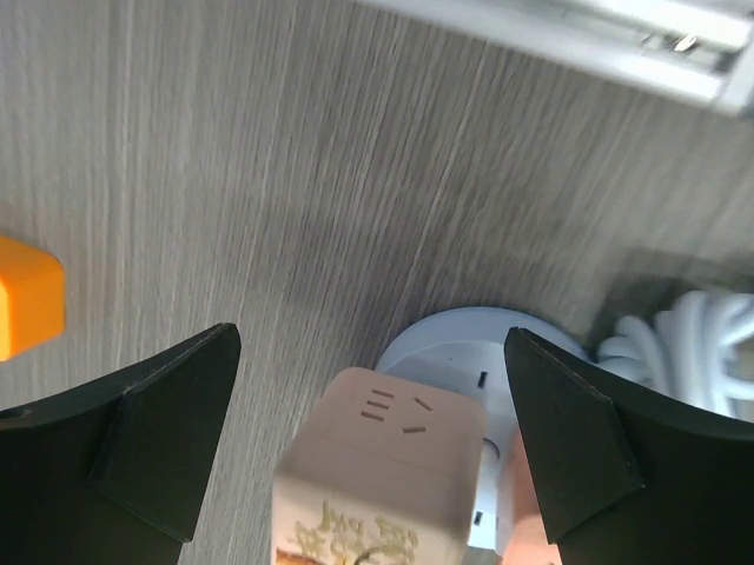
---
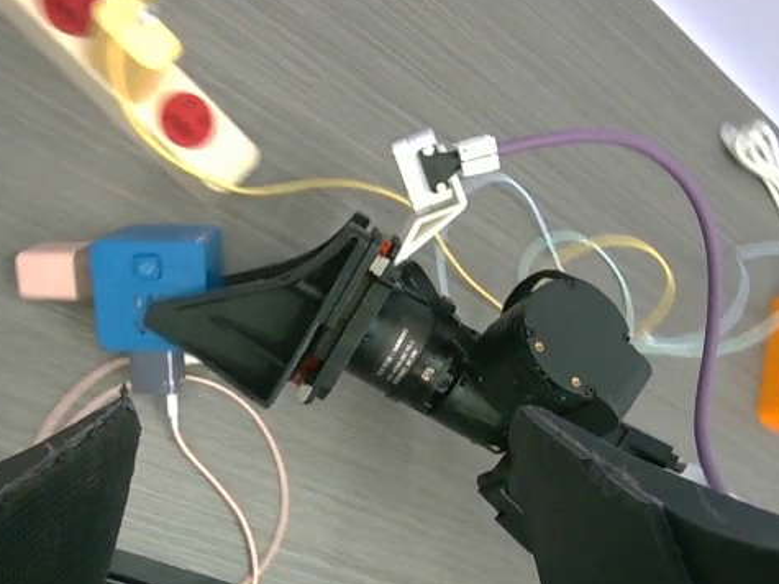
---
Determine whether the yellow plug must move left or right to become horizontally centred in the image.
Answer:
Right
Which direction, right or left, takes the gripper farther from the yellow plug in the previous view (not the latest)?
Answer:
Right
